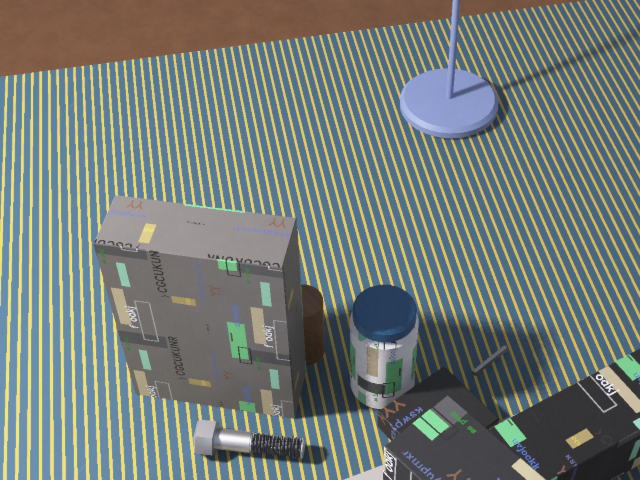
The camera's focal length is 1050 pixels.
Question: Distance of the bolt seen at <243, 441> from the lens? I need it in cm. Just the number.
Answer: 97.2

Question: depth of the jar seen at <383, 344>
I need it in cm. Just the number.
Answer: 93.9

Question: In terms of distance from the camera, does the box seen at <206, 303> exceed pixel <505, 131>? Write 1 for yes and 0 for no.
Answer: 0

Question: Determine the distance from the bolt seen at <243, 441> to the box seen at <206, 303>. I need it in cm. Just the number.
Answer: 15.2

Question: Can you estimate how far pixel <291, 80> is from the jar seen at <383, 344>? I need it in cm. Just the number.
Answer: 51.9

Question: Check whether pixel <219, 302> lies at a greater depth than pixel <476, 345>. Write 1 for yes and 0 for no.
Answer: 0

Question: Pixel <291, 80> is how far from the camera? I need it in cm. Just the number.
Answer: 135.3

